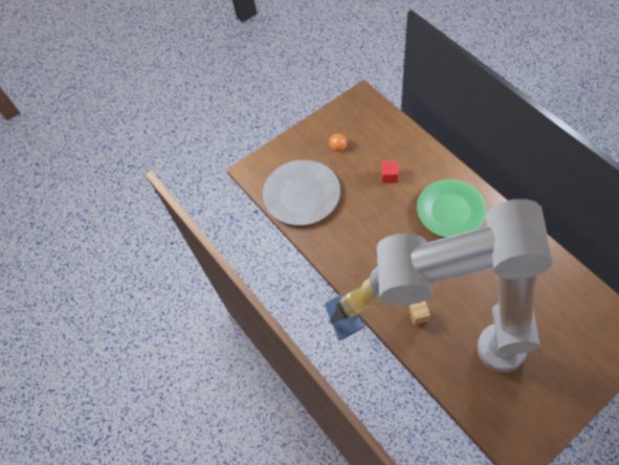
Can you estimate how far the block near (390, 172) is from the spot at pixel (505, 362)?
=> Somewhere around 2.2 ft.
Is it more than 7 ft from the camera to the block near (390, 172)?
=> no
How far from the camera would you say the cube near (419, 312) is?
=> The cube near (419, 312) sits about 5.1 ft away.
Where along the depth axis is the plate near (301, 192), counting from the camera?
=> 6.0 ft or so.
Could you estimate how far the spot at pixel (263, 420) is from the camera?
=> The spot at pixel (263, 420) sits about 7.8 ft away.
If I'm looking through this camera, how far away is the spot at pixel (522, 149)?
=> Around 6.1 ft.
Does the spot at pixel (505, 362) or the spot at pixel (363, 330) sit farther from the camera?
=> The more distant is the spot at pixel (363, 330).
Which of the spot at pixel (526, 304) and the spot at pixel (577, 319) is at the front, depth-wise?
=> That's the spot at pixel (526, 304).
